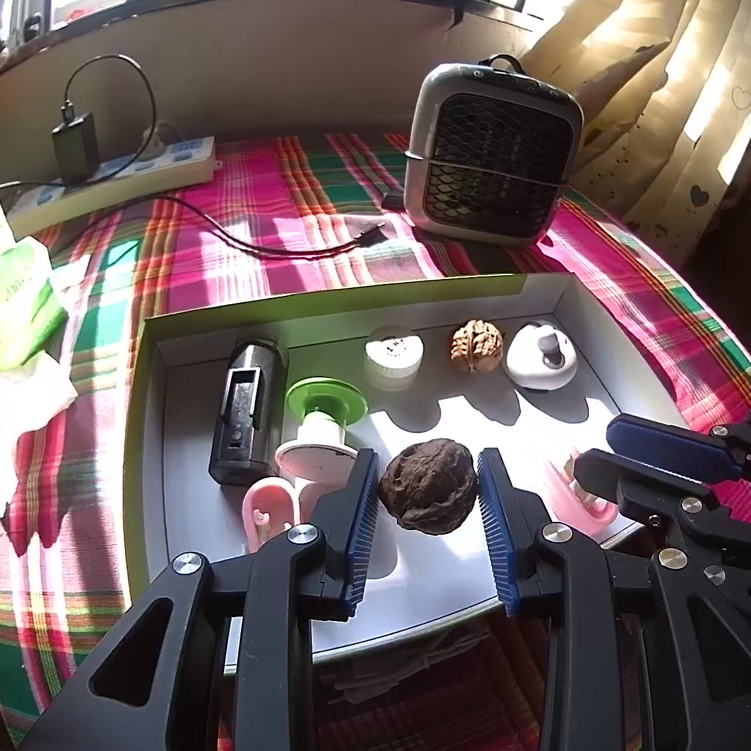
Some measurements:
[request] From this view, does the white cap at (394, 354) appear wider than 0.4 inches?
1. Yes 2. No
[reply] 1
[request] If the robot picked up the white round holder at (540, 354), which horizontal direction would it need to carry it to reach the white cap at (394, 354)?
1. right 2. left
[reply] 2
[request] In terms of the image's left and right, which way does the shallow white tray at (326, 303) go to reach the pale walnut at (477, 346)?
1. right 2. left
[reply] 1
[request] As seen in the frame, should the dark brown walnut at (429, 485) be carried up or down to reach the small grey heater?
1. down 2. up
[reply] 2
[request] Which way, left or right, should the small grey heater be dragged across the image to reach the green-and-white spool?
1. right 2. left
[reply] 2
[request] is the pale walnut at (477, 346) farther from the camera than the dark brown walnut at (429, 485) or closer? choose one please
1. farther 2. closer
[reply] 1
[request] In the camera's frame, what displacement brings the white cap at (394, 354) to where the dark brown walnut at (429, 485) is? Give left/right, up/down and forward/back.
1. right: 0.6 inches, then down: 1.4 inches, then back: 2.9 inches 2. right: 0.6 inches, then up: 1.4 inches, then back: 2.9 inches
[reply] 1
[request] Against the white round holder at (540, 354), is the dark brown walnut at (429, 485) farther from or nearer to the camera? Choose farther or closer.
1. closer 2. farther
[reply] 1
